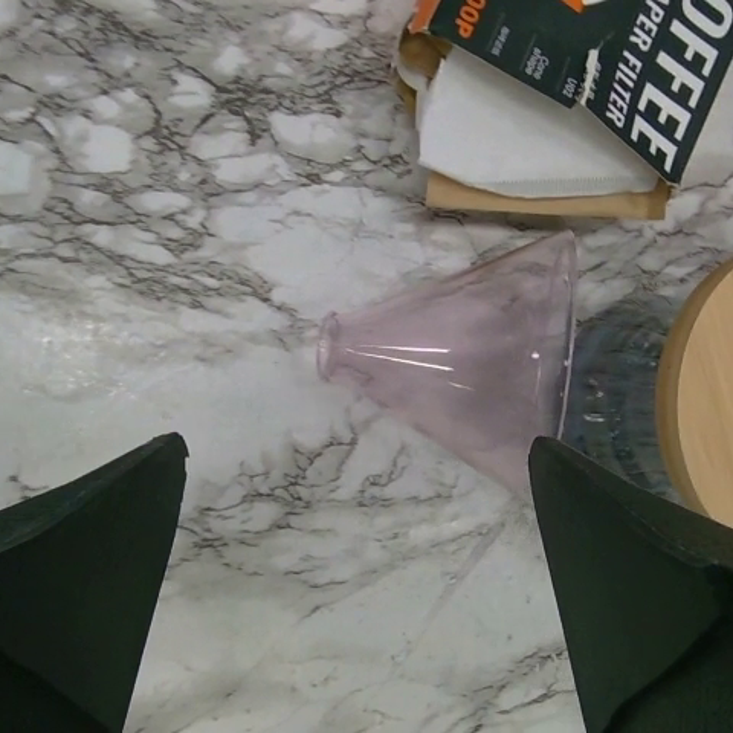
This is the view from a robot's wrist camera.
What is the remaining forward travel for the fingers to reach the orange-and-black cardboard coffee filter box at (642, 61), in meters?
Something like 0.189 meters.

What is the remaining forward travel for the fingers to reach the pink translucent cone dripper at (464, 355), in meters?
Something like 0.116 meters.

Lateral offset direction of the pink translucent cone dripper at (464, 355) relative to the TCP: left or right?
For the pink translucent cone dripper at (464, 355), it's right.

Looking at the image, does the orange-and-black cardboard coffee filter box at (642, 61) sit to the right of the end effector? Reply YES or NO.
YES

